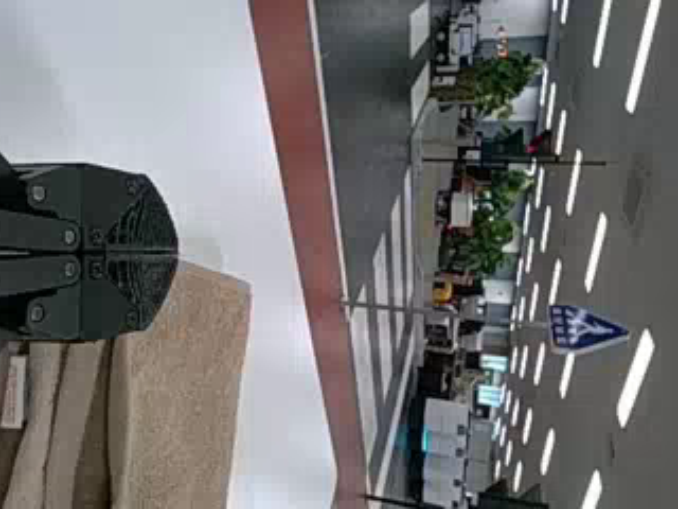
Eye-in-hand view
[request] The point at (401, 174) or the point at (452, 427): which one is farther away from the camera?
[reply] The point at (452, 427) is further away.
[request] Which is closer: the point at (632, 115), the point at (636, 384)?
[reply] It's the point at (636, 384).
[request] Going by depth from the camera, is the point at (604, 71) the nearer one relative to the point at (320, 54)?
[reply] no
